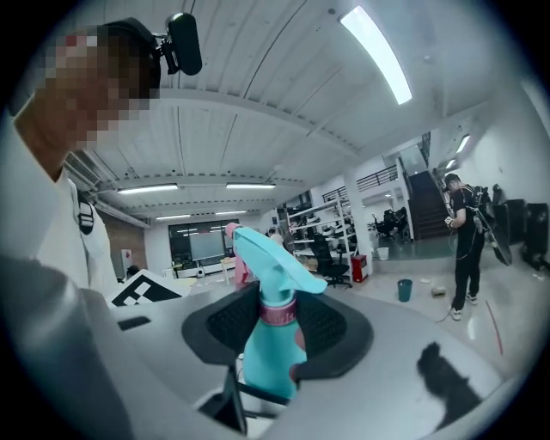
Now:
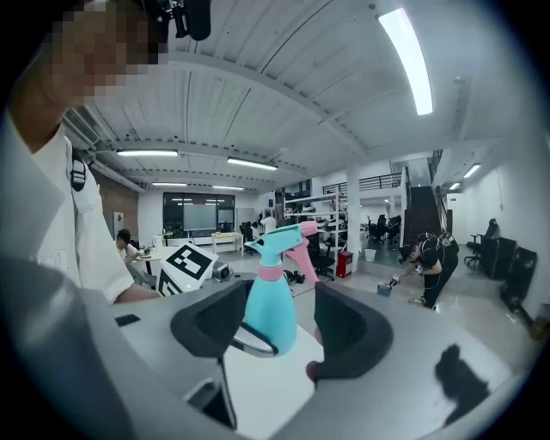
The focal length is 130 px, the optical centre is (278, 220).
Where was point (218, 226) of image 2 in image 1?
[226, 251]
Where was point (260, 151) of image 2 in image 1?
[256, 172]
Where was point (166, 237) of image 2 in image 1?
[176, 269]
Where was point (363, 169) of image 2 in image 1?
[359, 170]
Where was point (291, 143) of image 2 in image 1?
[284, 159]
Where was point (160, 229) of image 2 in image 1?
[169, 262]
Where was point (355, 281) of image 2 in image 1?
[373, 283]
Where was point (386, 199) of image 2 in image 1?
[387, 194]
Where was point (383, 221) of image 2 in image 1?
[389, 216]
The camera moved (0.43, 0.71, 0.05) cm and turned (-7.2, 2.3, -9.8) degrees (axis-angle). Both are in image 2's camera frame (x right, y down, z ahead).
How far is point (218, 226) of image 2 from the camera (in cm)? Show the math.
Match in image 1: (226, 251)
Lens distortion: small
Corrected for the turn = (226, 251) rotated by (7.2, -2.3, 9.8) degrees = (218, 225)
Shift in y = 225 − 226 = -1 px, too small to triangulate
Depth by eye ≈ 574.1 cm
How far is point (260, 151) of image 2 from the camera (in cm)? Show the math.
Match in image 1: (256, 172)
Lens distortion: small
Corrected for the turn = (256, 172) rotated by (7.2, -2.3, 9.8) degrees = (260, 148)
Shift in y = 148 − 151 = -3 px, too small to triangulate
Depth by eye ≈ 297.4 cm
